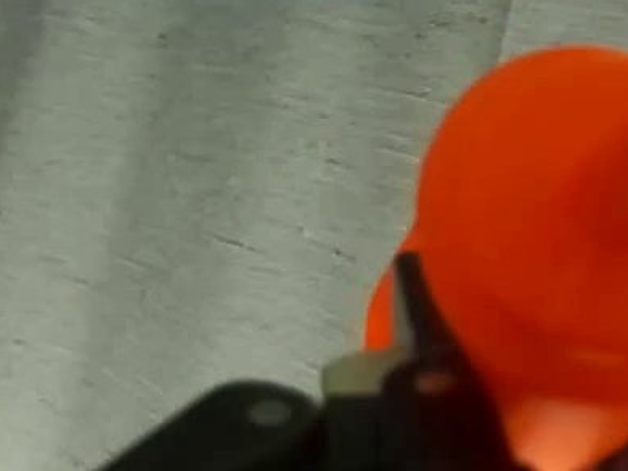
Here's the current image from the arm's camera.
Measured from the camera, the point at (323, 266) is 94.5 centimeters away.
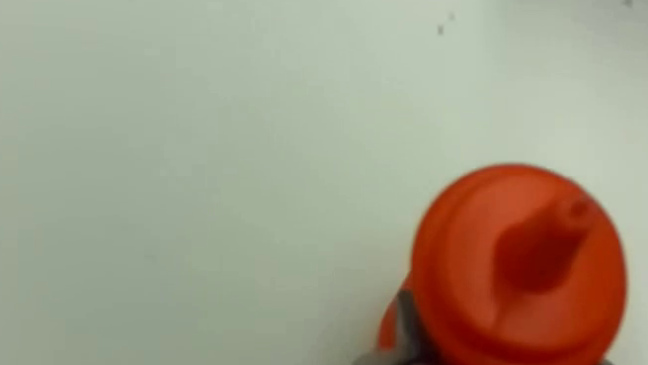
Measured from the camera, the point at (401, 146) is 20.4 centimeters away.
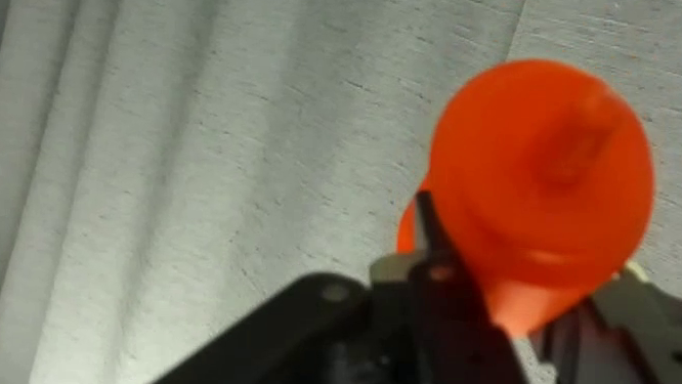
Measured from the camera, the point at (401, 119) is 98.0 centimeters away.
